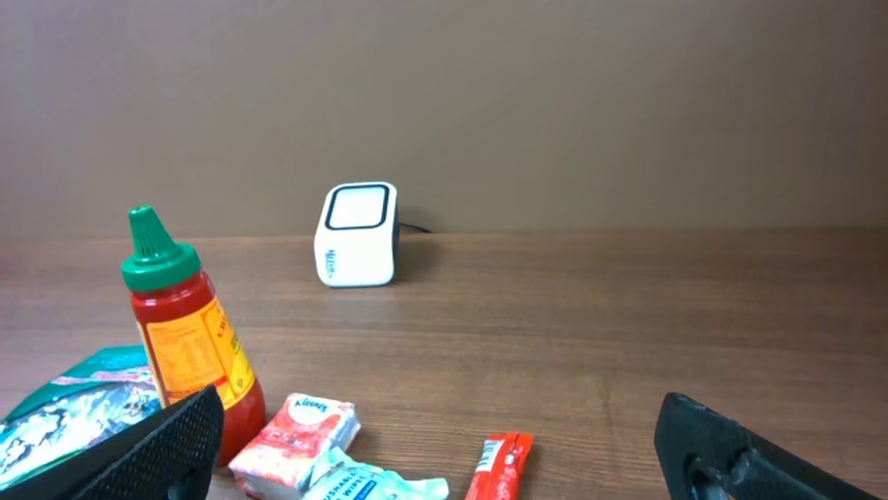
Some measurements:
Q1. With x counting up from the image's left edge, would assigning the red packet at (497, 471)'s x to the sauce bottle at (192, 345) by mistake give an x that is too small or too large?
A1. Too large

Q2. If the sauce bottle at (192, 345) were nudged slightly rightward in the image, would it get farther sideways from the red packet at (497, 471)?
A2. No

